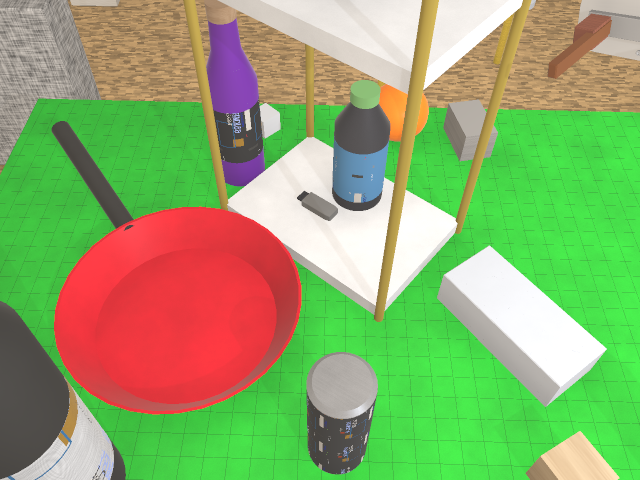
Need the closer of the spot at pixel (487, 179) and the pan at (173, 302) to the camera.
Answer:
the pan at (173, 302)
If I'm looking through this camera, how far away is the spot at pixel (56, 222)?
Answer:
27.8 in
Checking: how far is the can at (339, 411) from my camera right now?
Answer:
16.7 in
Tell me how far into the scene the box at (519, 324) sits, measured from the camera.
Answer:
22.5 in
What is the distance between the can at (339, 411) and the pan at (173, 302), measured point to point?
Answer:
10.8 in
Is the spot at pixel (517, 51) nearer to the camera than the bottle at (360, 149), or the other way round?
Answer:
the bottle at (360, 149)
Is the distance from the camera to the spot at pixel (306, 27) greater than the distance to the spot at pixel (226, 162)? (yes/no)
Answer:
no
closer to camera: the spot at pixel (466, 281) or the spot at pixel (182, 70)?
Answer:
the spot at pixel (466, 281)
